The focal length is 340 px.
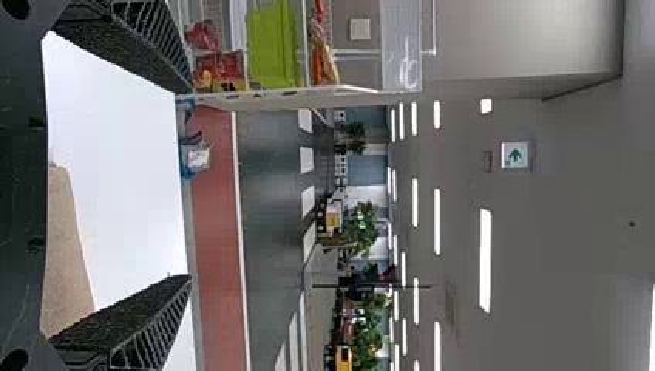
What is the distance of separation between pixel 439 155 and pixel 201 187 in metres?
4.906

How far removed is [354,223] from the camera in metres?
9.213

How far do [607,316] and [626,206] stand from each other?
77.9cm

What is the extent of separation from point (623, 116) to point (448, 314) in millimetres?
4771

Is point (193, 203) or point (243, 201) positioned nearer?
point (193, 203)

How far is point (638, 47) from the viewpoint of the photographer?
6.213ft

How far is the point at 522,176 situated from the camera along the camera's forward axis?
3.265m

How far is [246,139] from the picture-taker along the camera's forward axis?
3.690m

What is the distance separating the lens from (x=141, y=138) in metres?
0.486

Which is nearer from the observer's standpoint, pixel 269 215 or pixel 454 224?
pixel 269 215

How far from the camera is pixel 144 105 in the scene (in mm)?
496

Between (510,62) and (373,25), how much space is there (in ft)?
2.871

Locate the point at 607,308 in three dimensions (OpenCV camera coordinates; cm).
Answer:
(188.4, 83.5, 222.7)

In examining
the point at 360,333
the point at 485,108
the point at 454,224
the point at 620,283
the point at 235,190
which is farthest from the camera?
the point at 360,333

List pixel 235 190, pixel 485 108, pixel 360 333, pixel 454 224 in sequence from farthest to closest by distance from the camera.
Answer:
pixel 360 333
pixel 454 224
pixel 485 108
pixel 235 190

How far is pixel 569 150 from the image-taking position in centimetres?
253.3

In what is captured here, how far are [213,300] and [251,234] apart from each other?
1005 millimetres

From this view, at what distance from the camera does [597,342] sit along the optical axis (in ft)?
7.681

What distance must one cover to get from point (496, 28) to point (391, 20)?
83.5 cm

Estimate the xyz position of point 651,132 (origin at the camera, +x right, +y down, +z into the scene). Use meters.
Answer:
(1.797, -0.289, 1.843)

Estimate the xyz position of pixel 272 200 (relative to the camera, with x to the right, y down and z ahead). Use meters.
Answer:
(-0.762, 0.222, 4.650)

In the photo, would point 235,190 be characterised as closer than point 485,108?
Yes

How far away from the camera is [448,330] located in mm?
5946
